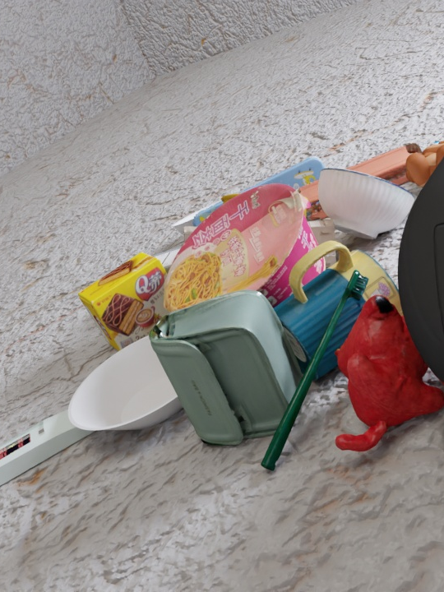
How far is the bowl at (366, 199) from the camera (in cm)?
91.5
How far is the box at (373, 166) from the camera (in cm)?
105.5
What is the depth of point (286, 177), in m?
1.077
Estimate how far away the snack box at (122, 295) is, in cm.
97.2
